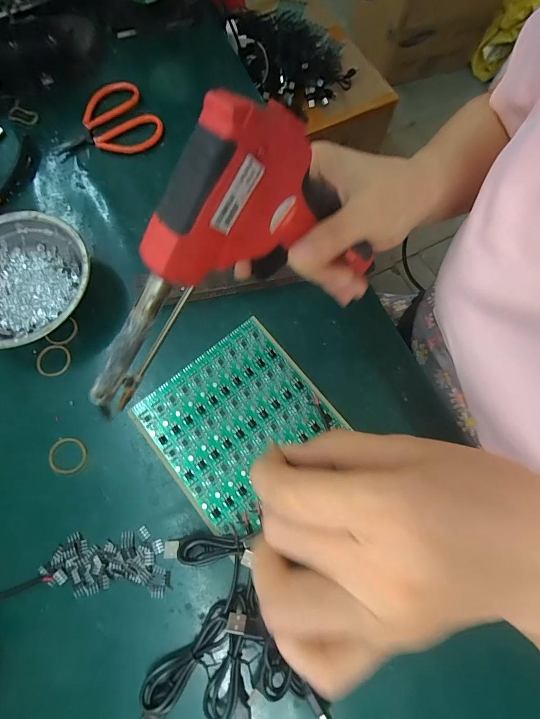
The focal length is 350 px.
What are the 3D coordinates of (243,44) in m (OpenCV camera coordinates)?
(-0.044, -0.523, 0.588)

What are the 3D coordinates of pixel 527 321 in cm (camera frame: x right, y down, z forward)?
(14.2, -2.1, 19.5)

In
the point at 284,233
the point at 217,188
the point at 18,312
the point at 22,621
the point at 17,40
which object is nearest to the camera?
the point at 217,188

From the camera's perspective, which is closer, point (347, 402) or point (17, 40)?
point (347, 402)

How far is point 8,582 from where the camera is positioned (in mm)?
274

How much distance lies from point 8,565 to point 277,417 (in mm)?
240

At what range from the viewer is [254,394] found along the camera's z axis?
12.41 inches

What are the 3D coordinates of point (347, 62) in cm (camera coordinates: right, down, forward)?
(17.3, -66.4, 79.1)

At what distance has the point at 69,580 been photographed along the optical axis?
274 mm

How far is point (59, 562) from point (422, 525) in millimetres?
290

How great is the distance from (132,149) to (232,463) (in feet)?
1.13

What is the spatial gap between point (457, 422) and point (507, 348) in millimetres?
126

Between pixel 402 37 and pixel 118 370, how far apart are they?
1.60m

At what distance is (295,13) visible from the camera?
731 millimetres

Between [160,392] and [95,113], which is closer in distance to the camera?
[160,392]

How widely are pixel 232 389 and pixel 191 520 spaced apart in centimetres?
11.2

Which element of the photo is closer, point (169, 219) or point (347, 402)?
point (169, 219)

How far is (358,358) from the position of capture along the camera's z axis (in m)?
0.32

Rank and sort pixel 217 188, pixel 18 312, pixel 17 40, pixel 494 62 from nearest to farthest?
1. pixel 217 188
2. pixel 18 312
3. pixel 17 40
4. pixel 494 62

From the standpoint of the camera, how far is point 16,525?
0.939ft

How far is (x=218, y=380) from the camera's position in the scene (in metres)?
0.32

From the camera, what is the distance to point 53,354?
0.33 meters

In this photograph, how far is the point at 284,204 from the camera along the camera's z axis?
175 millimetres
